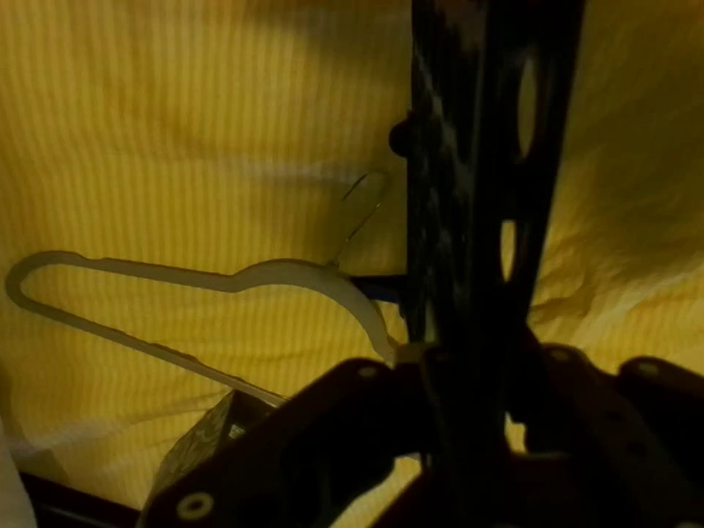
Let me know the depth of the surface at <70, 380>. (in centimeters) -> About 46.1 centimeters.
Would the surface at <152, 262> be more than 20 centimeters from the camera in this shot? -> Yes.
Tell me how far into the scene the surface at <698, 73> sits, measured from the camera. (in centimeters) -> About 31.1 centimeters.
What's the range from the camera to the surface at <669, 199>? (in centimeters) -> About 33.3 centimeters.
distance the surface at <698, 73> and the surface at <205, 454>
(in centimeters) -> About 42.1 centimeters.
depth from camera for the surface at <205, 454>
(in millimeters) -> About 413 millimeters.
